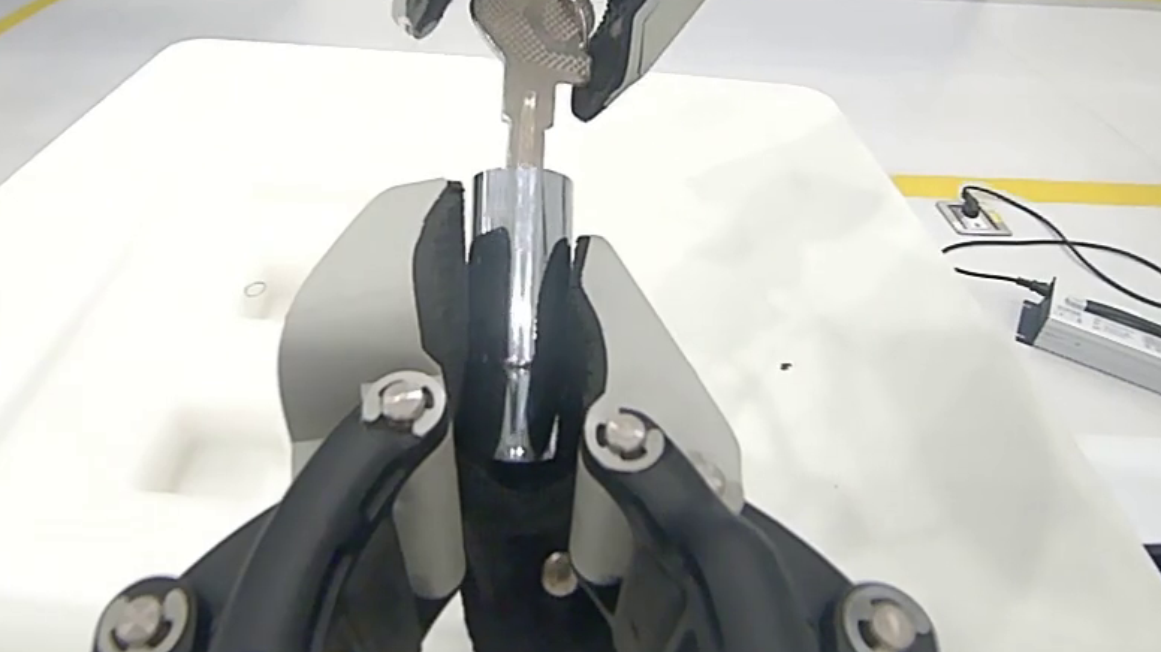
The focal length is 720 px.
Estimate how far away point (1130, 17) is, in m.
2.603
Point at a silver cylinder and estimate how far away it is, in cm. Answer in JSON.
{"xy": [518, 199], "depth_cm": 12.4}
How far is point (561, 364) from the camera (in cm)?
11.1
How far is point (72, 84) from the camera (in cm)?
199.8
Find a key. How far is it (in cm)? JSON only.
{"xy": [531, 8], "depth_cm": 13.7}
